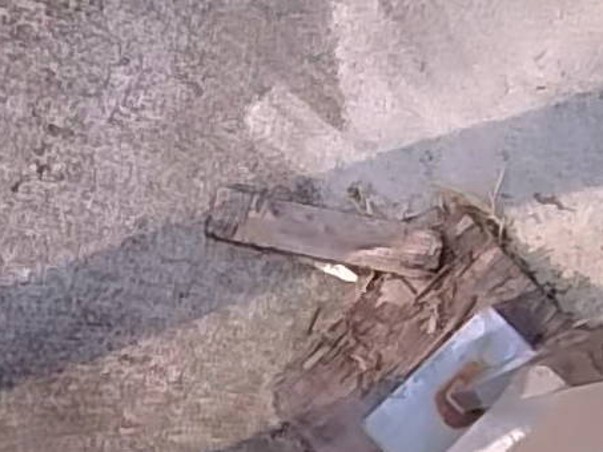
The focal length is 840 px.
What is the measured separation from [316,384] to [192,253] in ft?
0.669

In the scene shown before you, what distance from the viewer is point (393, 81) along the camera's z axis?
0.979 metres

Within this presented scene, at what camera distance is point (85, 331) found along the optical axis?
0.933m

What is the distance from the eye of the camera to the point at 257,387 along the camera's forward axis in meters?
0.906

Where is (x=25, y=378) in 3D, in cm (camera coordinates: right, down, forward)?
(-29.9, 16.6, 92.2)

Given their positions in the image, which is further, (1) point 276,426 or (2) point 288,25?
(2) point 288,25

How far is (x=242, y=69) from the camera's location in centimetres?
99.6

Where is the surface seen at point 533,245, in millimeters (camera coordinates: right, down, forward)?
(258, 21, 924)

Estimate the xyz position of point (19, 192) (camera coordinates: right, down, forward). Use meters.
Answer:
(-0.325, -0.039, 0.980)

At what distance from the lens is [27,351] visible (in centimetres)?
93.0

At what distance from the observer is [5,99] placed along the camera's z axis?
1.005 m

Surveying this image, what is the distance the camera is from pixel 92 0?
1032mm

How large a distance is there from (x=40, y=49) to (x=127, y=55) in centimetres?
10.7

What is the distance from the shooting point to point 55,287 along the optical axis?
3.111ft

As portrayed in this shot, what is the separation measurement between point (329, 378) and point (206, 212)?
0.763 ft

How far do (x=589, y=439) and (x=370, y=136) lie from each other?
403mm

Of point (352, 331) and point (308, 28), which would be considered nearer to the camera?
point (352, 331)

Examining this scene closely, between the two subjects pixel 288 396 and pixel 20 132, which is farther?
pixel 20 132

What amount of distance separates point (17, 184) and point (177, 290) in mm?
228

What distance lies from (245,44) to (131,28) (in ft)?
0.461

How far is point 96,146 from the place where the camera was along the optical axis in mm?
983
